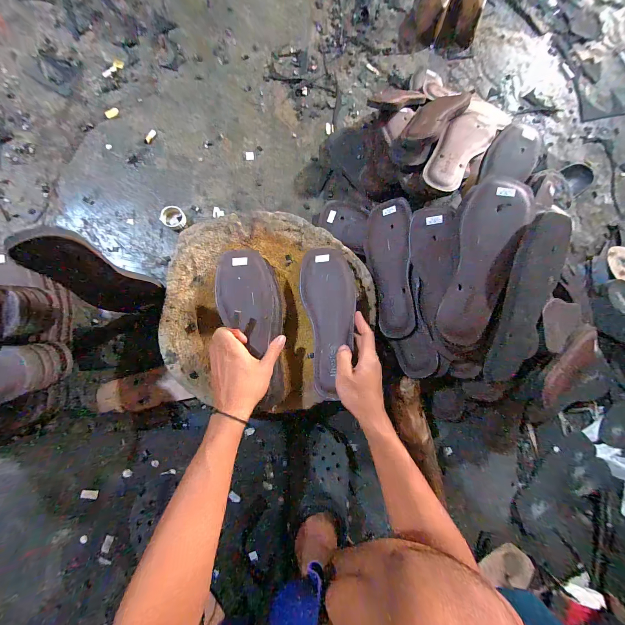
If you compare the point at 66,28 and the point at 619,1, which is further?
the point at 619,1

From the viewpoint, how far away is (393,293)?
48.6 cm

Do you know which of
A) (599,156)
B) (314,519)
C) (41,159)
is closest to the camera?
(314,519)

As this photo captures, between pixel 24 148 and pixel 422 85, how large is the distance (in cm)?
84.7

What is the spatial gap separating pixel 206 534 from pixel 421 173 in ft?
1.918

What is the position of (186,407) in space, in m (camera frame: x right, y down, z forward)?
(-0.233, 0.177, 0.504)

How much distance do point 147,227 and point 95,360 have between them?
26.5 centimetres

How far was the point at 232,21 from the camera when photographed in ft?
1.991

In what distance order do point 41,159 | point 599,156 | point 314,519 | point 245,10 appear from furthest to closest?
point 599,156, point 245,10, point 41,159, point 314,519

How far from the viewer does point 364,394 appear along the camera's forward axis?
1.222 ft

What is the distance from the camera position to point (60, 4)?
0.566 meters

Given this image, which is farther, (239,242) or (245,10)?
(245,10)

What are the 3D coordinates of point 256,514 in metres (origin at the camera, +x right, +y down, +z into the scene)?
(-0.097, 0.351, 0.473)

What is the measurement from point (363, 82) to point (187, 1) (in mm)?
417

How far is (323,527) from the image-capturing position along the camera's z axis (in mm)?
437

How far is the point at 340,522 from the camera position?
45.1 cm

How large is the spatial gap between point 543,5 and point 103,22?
108.2 cm

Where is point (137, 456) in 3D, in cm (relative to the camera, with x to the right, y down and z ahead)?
(-30.3, 25.0, 47.1)

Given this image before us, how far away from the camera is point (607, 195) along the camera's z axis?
2.169 feet

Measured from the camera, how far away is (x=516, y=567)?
498mm

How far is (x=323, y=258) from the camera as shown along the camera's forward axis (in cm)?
46.7

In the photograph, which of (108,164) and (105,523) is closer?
(105,523)

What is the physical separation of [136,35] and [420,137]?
63.6 centimetres
